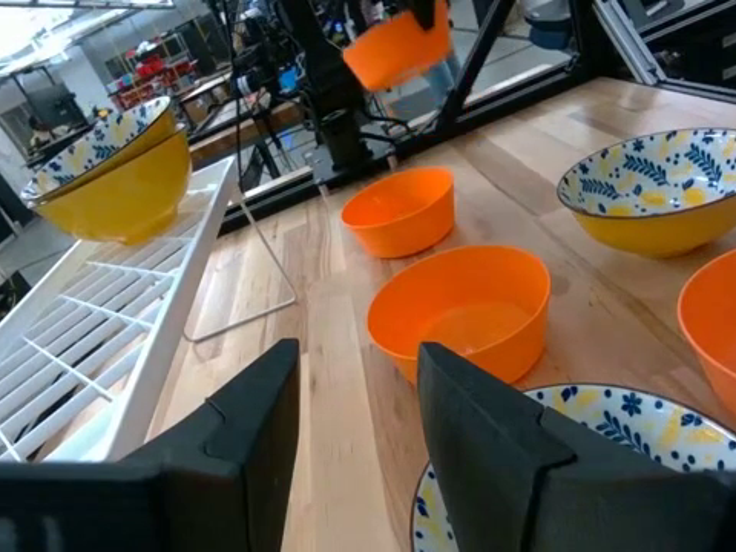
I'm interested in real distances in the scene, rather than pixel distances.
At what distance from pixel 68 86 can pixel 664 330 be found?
15.682ft

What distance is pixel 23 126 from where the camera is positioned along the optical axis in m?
3.89

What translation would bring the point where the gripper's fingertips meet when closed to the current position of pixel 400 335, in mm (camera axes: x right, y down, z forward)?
(24, 24, 265)

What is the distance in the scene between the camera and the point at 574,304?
1.169 feet

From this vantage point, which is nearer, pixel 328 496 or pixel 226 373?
pixel 328 496

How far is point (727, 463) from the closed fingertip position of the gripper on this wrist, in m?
0.16

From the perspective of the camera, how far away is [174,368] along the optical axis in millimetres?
480

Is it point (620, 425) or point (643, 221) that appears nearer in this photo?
point (620, 425)

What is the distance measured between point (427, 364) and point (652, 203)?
38.1cm

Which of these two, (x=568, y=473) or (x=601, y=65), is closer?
(x=568, y=473)

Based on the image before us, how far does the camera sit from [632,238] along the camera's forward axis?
34.5 centimetres

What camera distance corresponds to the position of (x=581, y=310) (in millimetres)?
349

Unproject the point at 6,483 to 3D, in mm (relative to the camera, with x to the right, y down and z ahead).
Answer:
(-25, 14, 32)

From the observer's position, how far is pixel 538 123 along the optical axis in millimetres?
665

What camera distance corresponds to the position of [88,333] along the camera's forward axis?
0.784 feet

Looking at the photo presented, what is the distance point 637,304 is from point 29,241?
185.81 inches

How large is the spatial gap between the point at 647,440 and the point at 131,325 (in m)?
0.23

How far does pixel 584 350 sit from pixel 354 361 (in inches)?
6.34

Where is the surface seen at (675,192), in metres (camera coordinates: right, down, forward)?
(0.235, -0.064, 0.402)

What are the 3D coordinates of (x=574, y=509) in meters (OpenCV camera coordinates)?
(0.022, 0.026, 0.056)

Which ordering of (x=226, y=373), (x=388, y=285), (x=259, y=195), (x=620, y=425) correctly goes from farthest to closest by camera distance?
(x=259, y=195) → (x=226, y=373) → (x=388, y=285) → (x=620, y=425)

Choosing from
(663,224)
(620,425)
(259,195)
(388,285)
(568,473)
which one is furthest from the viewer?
(259,195)

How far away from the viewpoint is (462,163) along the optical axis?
2.128 feet

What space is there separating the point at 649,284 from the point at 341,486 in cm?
24.1

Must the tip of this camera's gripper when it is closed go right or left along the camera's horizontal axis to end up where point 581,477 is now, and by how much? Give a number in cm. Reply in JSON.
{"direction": "right", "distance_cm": 2.4}

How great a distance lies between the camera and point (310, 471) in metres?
0.31

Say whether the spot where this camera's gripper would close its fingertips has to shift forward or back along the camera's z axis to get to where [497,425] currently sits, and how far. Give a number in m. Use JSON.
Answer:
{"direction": "back", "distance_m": 0.038}
